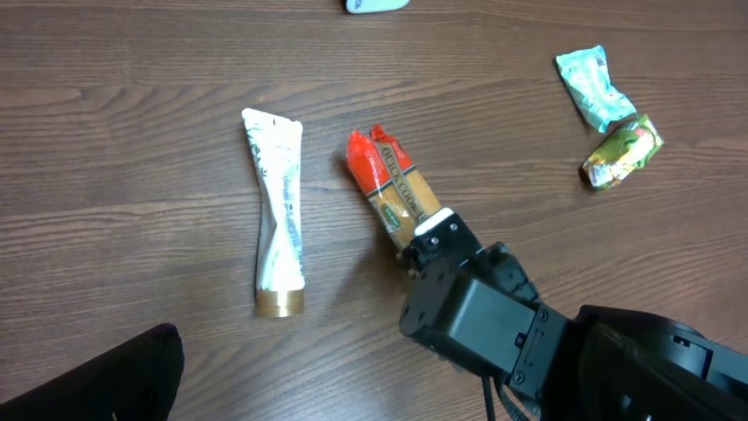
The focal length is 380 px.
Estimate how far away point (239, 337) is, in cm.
39.7
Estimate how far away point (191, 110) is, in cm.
41.1
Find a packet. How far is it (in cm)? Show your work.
Pixel: (603, 104)
Edge pixels: (576, 51), (612, 120)
Apparent size = √((612 - 576)² + (120 - 51)²) = 78 px
True size ≈ 11.4 cm
Depth = focal length × true size / apparent size = 380 × 11.4 / 78 = 55.5 cm
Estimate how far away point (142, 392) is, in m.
0.080
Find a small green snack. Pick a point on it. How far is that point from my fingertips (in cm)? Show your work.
Where the fingertips would meet: at (371, 346), depth ≈ 9.5 cm
Small green snack: at (632, 144), depth ≈ 53.7 cm
Ahead = object depth - fingertip depth = 53.7 - 9.5 = 44.2 cm
Right of the fingertips ≈ 36.8 cm
Down from the fingertips ≈ -13.0 cm
Total distance = √(ahead² + right² + down²) = √(44.2² + 36.8² + (-13.0)²) = 59.0 cm
